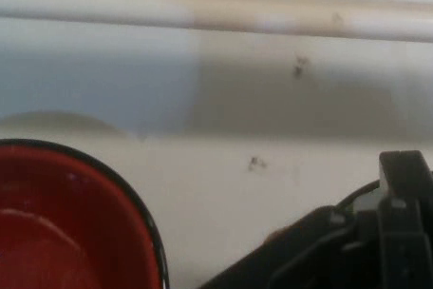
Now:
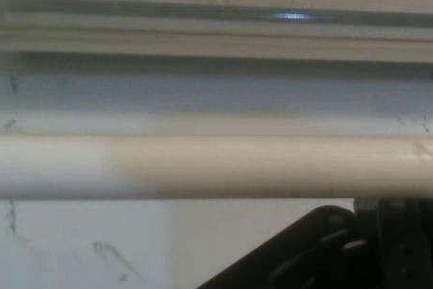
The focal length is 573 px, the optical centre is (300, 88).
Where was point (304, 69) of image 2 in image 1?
out of view
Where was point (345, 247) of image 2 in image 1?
moved
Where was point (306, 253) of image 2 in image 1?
on the gripper
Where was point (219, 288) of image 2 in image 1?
on the gripper
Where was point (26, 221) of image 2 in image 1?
out of view
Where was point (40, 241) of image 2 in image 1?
out of view
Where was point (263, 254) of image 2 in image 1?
on the gripper
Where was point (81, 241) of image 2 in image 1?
out of view
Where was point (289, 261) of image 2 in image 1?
on the gripper
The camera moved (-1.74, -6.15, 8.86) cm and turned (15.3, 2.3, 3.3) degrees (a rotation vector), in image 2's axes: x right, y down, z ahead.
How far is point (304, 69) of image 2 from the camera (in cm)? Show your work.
Same point in image 1: out of view, so can't triangulate
Depth by eye ≈ 43.2 cm
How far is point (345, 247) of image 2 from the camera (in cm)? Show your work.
Same point in image 1: it moved, so can't triangulate
Depth by eye ≈ 12.5 cm
